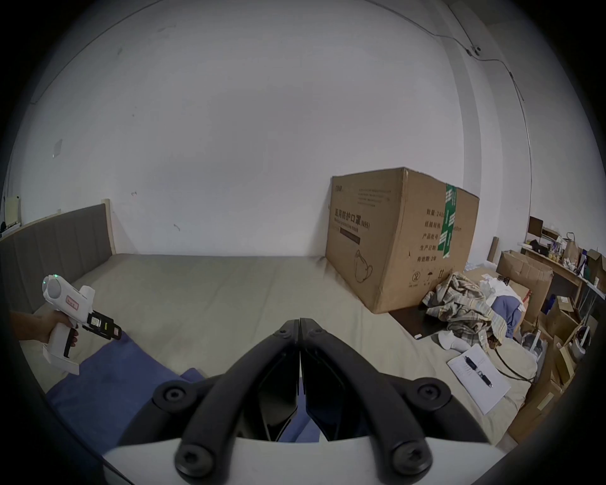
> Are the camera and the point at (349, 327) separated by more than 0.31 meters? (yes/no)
Yes.
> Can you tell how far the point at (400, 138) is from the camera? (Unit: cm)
Roughly 101.6 centimeters.
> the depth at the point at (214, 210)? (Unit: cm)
Roughly 92.8 centimeters.
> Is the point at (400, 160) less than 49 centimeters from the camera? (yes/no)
No.
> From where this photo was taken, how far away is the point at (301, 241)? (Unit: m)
Roughly 1.092 meters.
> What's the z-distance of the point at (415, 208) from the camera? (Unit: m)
Roughly 0.482 meters.
